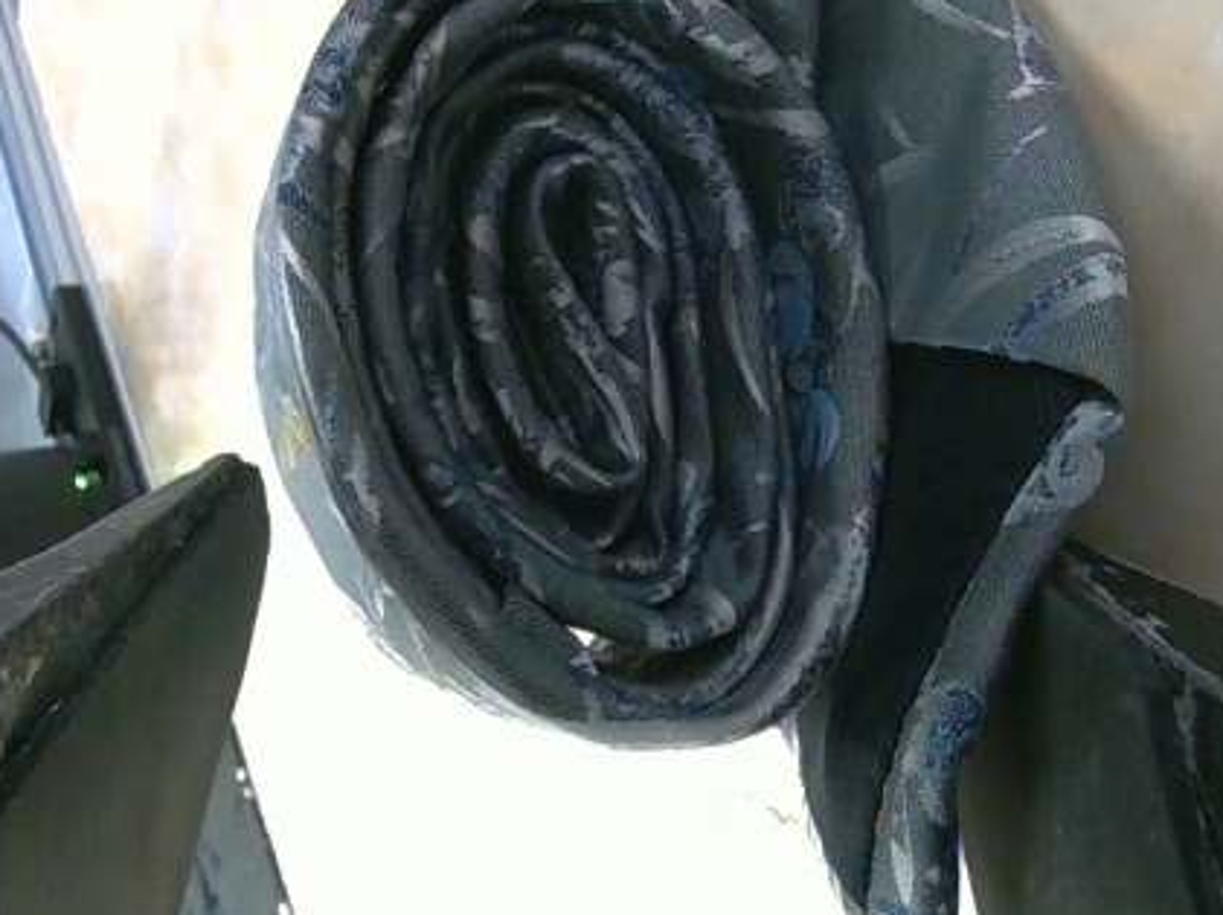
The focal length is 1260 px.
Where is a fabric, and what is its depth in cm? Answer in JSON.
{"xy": [695, 283], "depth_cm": 13.1}
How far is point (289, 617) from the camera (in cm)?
34.4
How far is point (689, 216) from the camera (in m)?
0.132
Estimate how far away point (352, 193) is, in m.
0.132
